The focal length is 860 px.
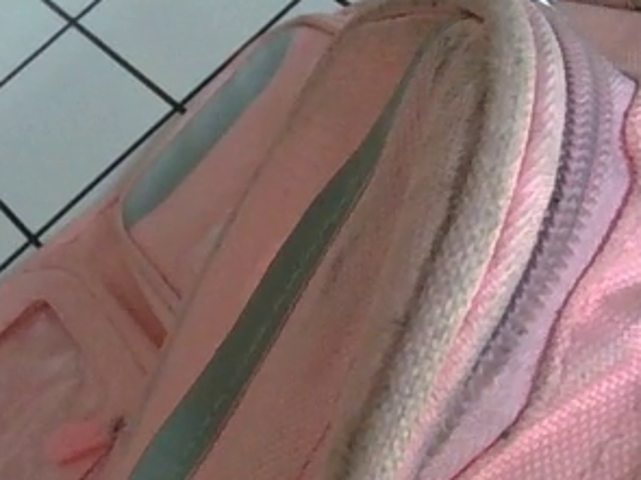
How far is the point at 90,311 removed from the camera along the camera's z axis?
0.363 meters

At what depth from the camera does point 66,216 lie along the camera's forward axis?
426 mm

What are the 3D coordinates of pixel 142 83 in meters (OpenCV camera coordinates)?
(-0.095, -0.083, 0.458)

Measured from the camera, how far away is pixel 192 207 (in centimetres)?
36.2

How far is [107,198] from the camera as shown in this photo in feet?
1.377

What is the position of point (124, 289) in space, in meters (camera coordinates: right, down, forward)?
(-0.083, 0.021, 0.362)

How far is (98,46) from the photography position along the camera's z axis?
47.8 cm

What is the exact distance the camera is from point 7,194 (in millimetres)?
441

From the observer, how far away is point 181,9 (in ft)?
1.564

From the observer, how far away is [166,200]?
36.7 centimetres

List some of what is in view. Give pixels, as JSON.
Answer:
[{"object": "silver strip", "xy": [229, 387]}, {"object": "clear window pocket", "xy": [11, 409]}]
